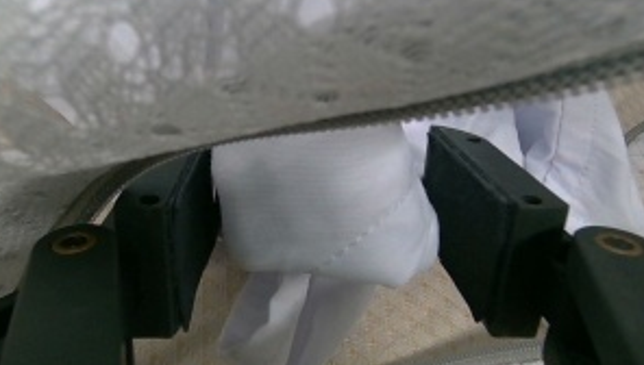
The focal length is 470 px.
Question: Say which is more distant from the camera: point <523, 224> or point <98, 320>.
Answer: Point <523, 224>

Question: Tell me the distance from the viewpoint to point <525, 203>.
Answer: 7.7 centimetres

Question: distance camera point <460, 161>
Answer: 9.3 centimetres

